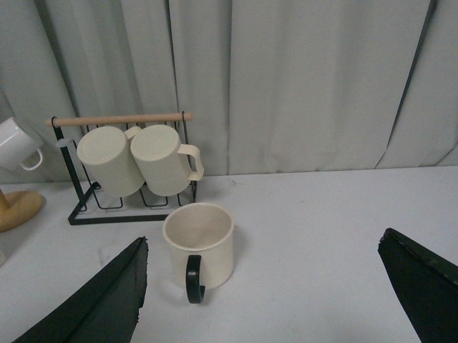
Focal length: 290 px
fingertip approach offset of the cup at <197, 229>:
262 millimeters
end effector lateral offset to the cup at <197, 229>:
left by 58 millimeters
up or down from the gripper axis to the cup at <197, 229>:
down
